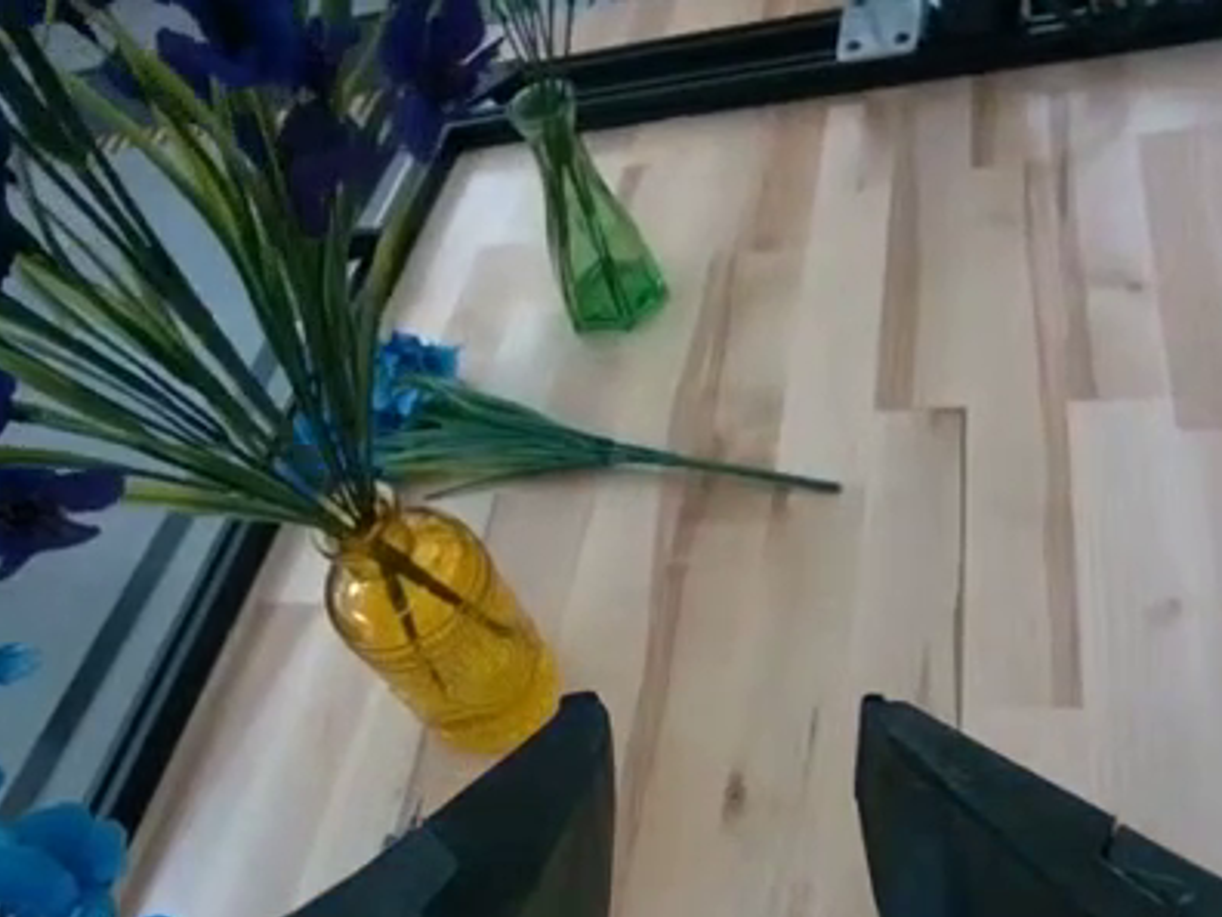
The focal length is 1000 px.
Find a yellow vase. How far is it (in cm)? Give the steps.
Position in the image: (430, 619)
Opposite edges: (381, 675), (505, 584)
Span in pixels = √((505 − 381)² + (675 − 584)²) = 154 px
Physical span ≈ 6.0 cm
Distance from the camera = focal length × physical span / span in pixels = 1000 × 6.0 / 154 = 39.0 cm
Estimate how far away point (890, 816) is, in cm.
9.5
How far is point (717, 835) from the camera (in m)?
0.382
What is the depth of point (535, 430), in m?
0.515
